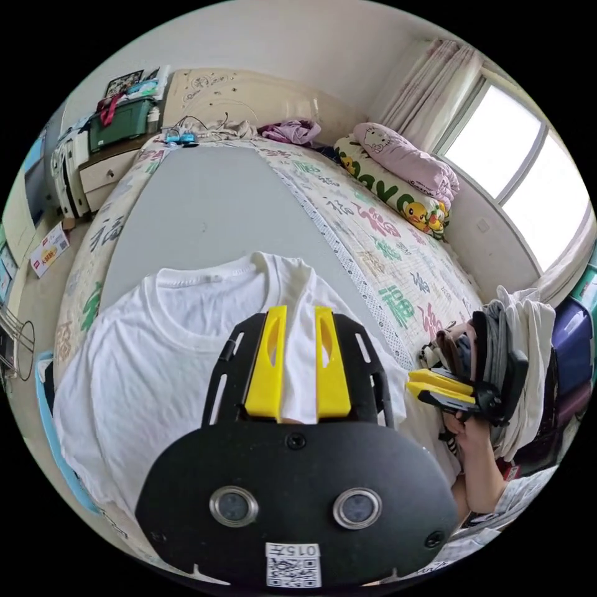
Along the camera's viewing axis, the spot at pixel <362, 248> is 46 centimetres out.
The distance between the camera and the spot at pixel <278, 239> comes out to 35 centimetres.
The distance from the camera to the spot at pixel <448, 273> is 69 centimetres.
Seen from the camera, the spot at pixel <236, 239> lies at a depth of 31 centimetres.
